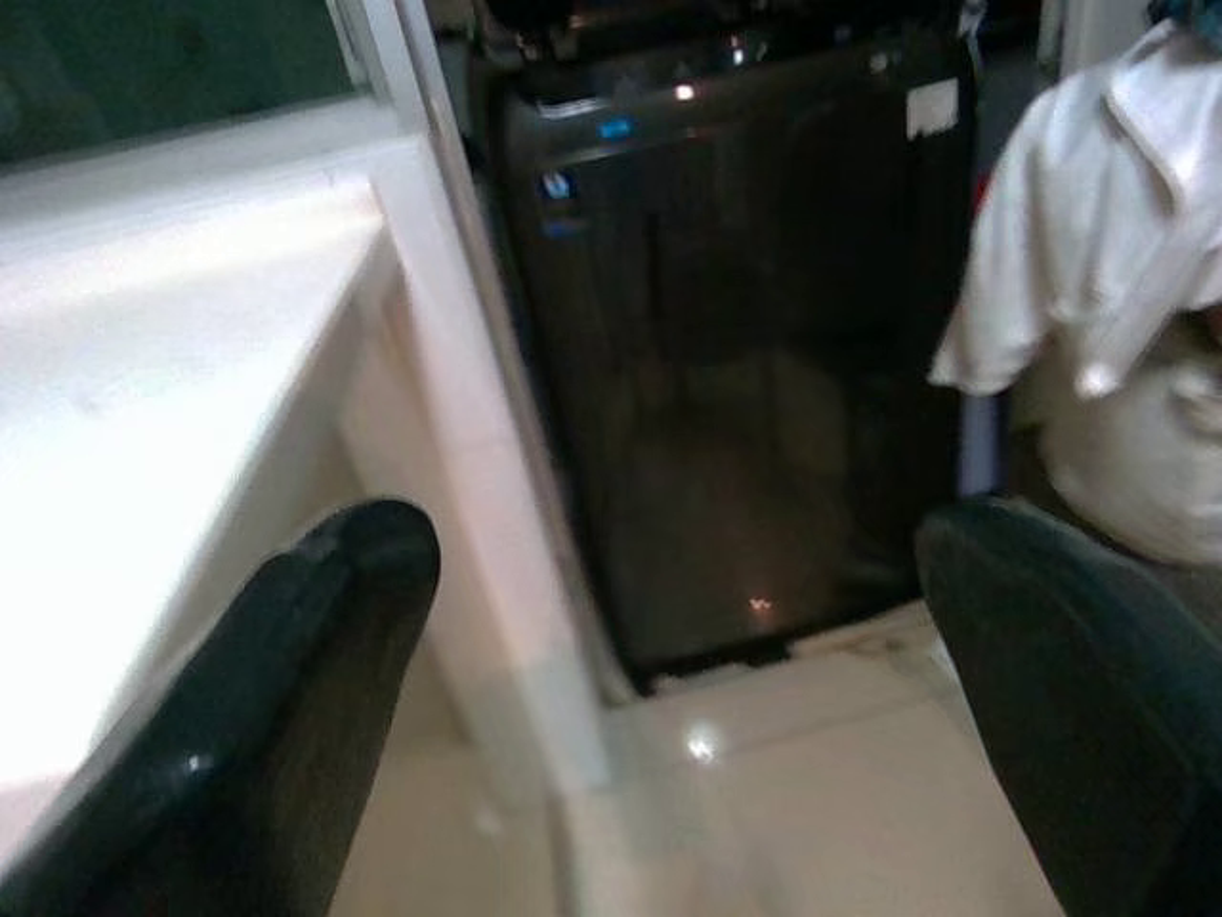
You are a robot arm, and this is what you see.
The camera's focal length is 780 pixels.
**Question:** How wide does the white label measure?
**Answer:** Close to 5.3 cm.

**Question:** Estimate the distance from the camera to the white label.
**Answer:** Maybe 80.9 cm.

